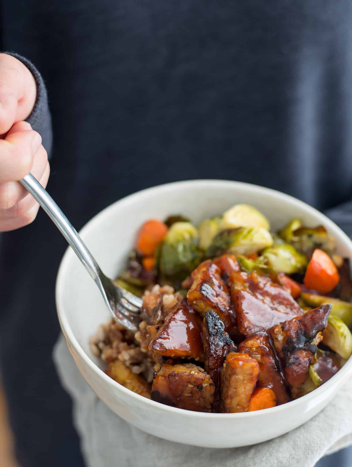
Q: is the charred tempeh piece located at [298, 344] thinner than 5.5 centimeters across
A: yes
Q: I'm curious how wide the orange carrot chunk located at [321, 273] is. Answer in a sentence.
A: I'd put it at 2.0 centimeters.
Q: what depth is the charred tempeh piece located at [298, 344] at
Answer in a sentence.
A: It's roughly 32.5 centimeters from the lens.
